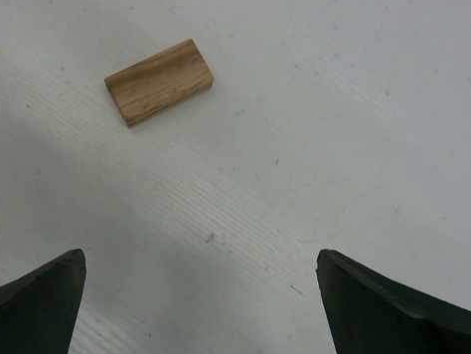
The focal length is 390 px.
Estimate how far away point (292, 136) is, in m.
0.254
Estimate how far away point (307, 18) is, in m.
0.264
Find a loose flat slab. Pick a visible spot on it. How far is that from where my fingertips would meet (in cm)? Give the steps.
Where the fingertips would meet: pixel (204, 250), depth: about 14.9 cm
Loose flat slab: pixel (159, 83), depth: about 23.3 cm
Ahead = object depth - fingertip depth = 23.3 - 14.9 = 8.4 cm
Right of the fingertips: about -2.7 cm
Down from the fingertips: about -8.9 cm
Straight-line distance = sqrt(ahead^2 + right^2 + down^2) = sqrt(8.4^2 + (-2.7)^2 + (-8.9)^2) = 12.5 cm
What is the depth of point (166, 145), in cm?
24.4
